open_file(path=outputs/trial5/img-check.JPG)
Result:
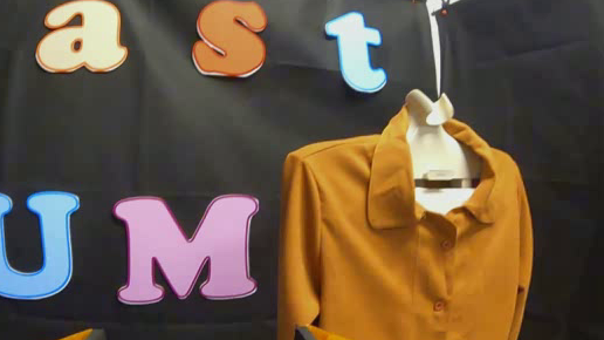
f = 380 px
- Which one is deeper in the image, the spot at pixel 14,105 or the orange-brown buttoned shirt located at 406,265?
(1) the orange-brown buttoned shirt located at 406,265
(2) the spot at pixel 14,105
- (2) the spot at pixel 14,105
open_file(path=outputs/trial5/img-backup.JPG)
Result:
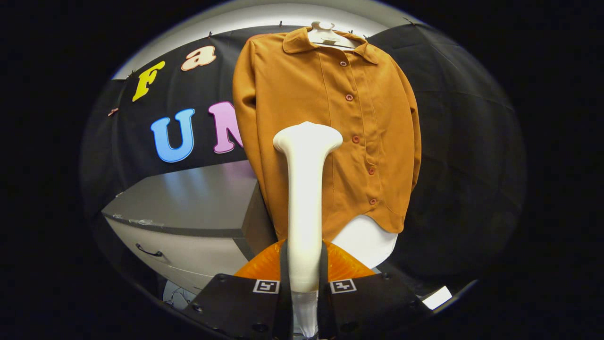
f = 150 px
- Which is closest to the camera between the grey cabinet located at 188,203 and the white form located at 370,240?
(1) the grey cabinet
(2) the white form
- (1) the grey cabinet
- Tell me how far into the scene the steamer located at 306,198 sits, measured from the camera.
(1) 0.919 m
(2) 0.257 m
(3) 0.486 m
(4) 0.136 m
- (4) 0.136 m
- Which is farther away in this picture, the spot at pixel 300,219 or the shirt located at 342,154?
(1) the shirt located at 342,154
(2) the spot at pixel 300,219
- (1) the shirt located at 342,154
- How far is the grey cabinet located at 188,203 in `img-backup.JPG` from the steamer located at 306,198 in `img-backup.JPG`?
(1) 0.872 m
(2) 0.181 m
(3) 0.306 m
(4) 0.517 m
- (2) 0.181 m
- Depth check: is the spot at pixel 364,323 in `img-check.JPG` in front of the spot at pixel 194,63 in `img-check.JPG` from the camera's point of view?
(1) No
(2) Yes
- (2) Yes
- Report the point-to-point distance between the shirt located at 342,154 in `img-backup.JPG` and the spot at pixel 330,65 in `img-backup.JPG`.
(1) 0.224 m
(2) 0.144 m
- (1) 0.224 m
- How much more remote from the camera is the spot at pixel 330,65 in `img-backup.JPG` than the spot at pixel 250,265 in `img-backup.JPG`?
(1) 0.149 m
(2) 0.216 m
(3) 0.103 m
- (1) 0.149 m
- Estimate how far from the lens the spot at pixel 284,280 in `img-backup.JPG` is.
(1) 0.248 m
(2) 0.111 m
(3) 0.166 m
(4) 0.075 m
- (4) 0.075 m
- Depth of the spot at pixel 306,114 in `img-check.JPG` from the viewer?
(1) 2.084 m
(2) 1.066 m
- (2) 1.066 m
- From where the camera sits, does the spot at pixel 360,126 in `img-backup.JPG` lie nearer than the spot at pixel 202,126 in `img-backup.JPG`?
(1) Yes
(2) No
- (1) Yes
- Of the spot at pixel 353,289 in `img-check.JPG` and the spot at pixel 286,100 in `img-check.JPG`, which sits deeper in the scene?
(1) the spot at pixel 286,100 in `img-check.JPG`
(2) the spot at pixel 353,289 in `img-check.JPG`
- (1) the spot at pixel 286,100 in `img-check.JPG`
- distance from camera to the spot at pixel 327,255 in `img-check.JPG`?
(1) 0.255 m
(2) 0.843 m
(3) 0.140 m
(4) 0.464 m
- (4) 0.464 m
